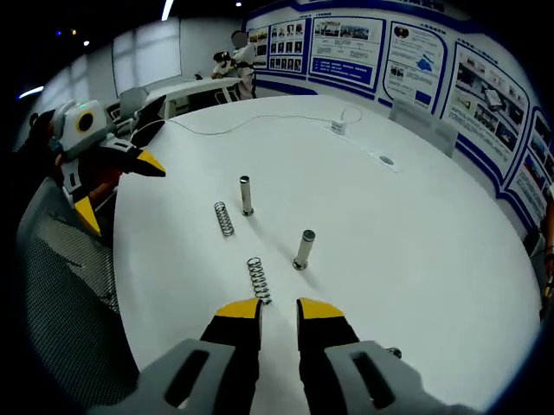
camera-to-surface at column 359, row 266 distance (inches):
7.9
nearer item, the surface at column 379, row 188 vs the surface at column 377, row 340:
surface at column 377, row 340
greater camera distance (the surface at column 389, row 158, the surface at column 293, row 87):
surface at column 293, row 87
nearest to cam (the surface at column 254, row 290|the surface at column 430, row 169):
surface at column 254, row 290
estimated 3D distance, the surface at column 379, row 188 to the surface at column 389, row 158 (inches):
6.8
